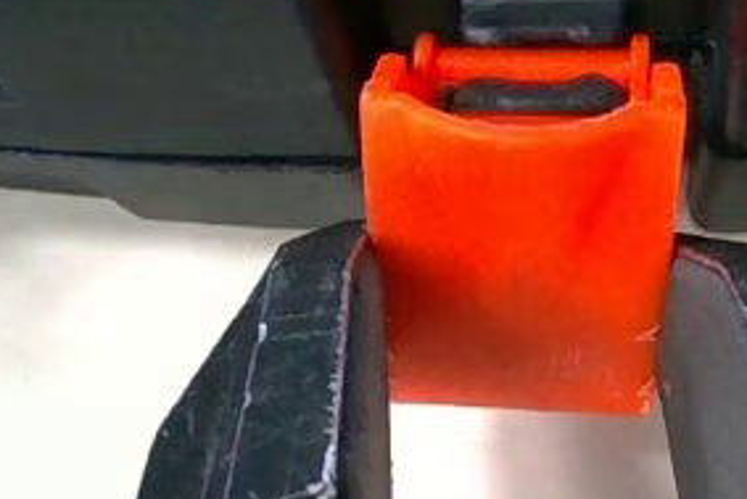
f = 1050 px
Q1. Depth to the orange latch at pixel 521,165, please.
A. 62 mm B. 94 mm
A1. B

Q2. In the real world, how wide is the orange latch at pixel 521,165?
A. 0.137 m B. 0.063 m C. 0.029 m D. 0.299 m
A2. C

